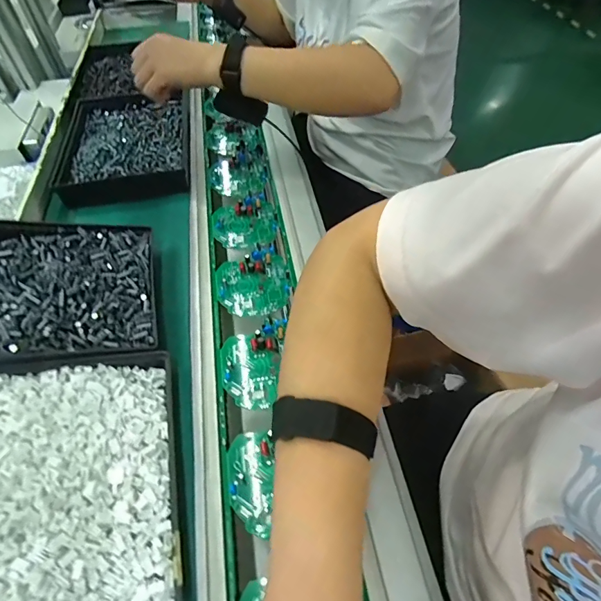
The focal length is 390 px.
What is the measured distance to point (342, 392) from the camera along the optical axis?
0.792 feet

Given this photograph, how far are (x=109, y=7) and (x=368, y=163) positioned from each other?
97.4 cm

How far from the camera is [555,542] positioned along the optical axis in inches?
9.56

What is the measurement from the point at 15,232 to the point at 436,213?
40.5 centimetres

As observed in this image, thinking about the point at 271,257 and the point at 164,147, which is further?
the point at 164,147

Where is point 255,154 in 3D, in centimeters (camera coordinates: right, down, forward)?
(-6.8, -22.2, 59.7)

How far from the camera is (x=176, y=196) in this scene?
0.53 meters

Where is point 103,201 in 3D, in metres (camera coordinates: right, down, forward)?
(-0.255, -0.129, 0.510)

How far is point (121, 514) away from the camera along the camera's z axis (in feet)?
0.90

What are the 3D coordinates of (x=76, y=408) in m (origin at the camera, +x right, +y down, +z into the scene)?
(-0.176, 0.085, 0.310)

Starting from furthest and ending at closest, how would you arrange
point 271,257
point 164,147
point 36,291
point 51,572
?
point 164,147 > point 271,257 > point 36,291 > point 51,572

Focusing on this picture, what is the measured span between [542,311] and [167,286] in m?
0.35

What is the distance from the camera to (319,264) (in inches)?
10.45

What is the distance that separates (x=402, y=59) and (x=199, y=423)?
1.559 ft

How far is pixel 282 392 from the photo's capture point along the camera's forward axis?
250mm

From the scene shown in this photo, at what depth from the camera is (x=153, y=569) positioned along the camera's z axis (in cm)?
26.1

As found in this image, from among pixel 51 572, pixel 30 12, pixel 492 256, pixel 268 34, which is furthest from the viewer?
pixel 30 12

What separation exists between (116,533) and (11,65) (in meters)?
1.11

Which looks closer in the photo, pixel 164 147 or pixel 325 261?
pixel 325 261

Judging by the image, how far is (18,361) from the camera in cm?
31.6

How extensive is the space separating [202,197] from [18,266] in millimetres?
232

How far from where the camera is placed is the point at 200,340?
0.40m
